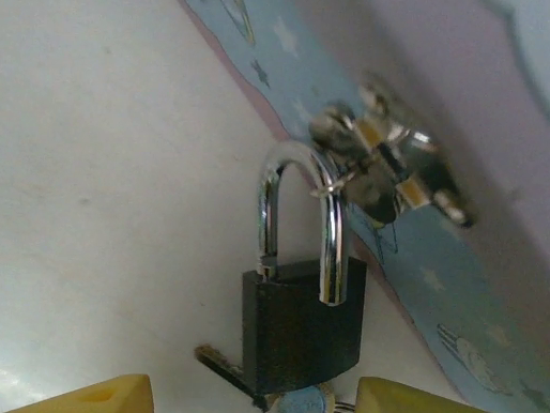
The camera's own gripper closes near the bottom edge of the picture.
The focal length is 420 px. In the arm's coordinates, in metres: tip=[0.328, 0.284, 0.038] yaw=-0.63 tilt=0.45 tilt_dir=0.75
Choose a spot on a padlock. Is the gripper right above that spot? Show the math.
Padlock: pixel (298, 332)
Spot straight below the gripper: (254, 388)
Offset right in the picture ≈ 0.009 m
Offset up in the picture ≈ 0.014 m
Picture right, in the arm's axes = (cos(yaw), sin(yaw)) = (cos(-0.63), sin(-0.63)) = (0.808, -0.589)
Picture up, in the arm's axes = (-sin(yaw), cos(yaw)) = (0.589, 0.808)
Move = offset right × picture right + offset up × picture up = 0.009 × (0.808, -0.589) + 0.014 × (0.589, 0.808) = (0.016, 0.006) m
Target = tip + move = (0.328, 0.284) + (0.016, 0.006) = (0.344, 0.290) m
Distance to move = √(0.016² + 0.006²) = 0.017 m
Lined up (within 0.02 m)? 0.017 < 0.02, so yes
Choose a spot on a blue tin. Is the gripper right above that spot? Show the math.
Blue tin: pixel (445, 278)
Spot straight below the gripper: (254, 388)
Offset right in the picture ≈ 0.031 m
Offset up in the picture ≈ 0.029 m
Picture right, in the arm's axes = (cos(yaw), sin(yaw)) = (cos(-0.63), sin(-0.63)) = (0.808, -0.589)
Picture up, in the arm's axes = (-sin(yaw), cos(yaw)) = (0.589, 0.808)
Move = offset right × picture right + offset up × picture up = 0.031 × (0.808, -0.589) + 0.029 × (0.589, 0.808) = (0.042, 0.005) m
Target = tip + move = (0.328, 0.284) + (0.042, 0.005) = (0.370, 0.289) m
Distance to move = √(0.042² + 0.005²) = 0.042 m
Lined up (within 0.02 m)? 0.042 ≥ 0.02, so no
